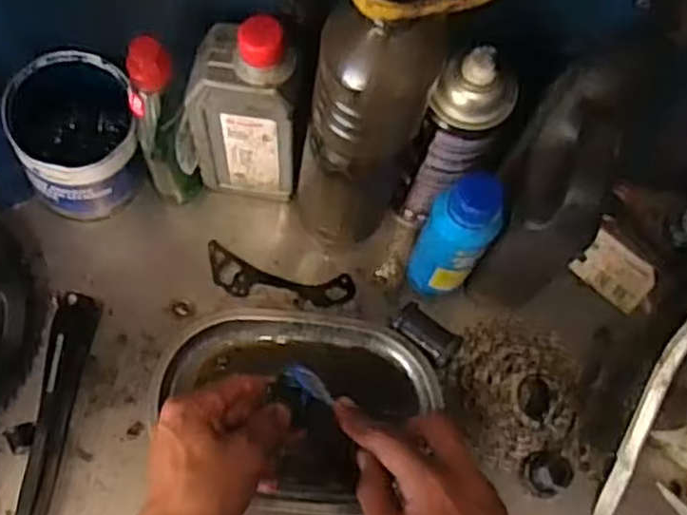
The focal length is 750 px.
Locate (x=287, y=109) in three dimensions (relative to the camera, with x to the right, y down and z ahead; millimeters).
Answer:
(-41, -101, 537)

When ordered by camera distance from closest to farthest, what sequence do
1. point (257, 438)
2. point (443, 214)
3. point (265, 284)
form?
point (257, 438) → point (443, 214) → point (265, 284)

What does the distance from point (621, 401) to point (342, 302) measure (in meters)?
0.228

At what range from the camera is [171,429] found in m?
0.443

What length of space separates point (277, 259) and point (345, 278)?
61 millimetres

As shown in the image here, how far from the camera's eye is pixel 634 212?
0.690 m

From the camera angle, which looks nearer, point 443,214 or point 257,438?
point 257,438

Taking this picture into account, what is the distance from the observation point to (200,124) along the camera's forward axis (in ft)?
1.867

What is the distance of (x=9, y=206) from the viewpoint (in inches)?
25.37

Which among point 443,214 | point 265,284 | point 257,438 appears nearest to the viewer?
point 257,438

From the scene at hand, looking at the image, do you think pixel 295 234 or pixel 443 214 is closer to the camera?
pixel 443 214

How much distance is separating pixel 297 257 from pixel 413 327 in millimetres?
119

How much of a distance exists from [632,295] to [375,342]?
0.229 metres

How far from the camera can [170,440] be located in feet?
1.437

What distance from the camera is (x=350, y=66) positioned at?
45.7 centimetres

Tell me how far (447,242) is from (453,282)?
65 millimetres

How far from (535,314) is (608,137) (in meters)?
0.195

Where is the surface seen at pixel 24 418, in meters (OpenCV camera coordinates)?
(-0.256, 0.129, 0.571)

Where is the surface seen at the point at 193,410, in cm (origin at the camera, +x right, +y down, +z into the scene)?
(-9.4, 9.5, 45.3)

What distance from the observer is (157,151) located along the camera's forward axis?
58.8cm

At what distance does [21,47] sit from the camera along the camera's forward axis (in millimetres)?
623

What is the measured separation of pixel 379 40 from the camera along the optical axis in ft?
1.462
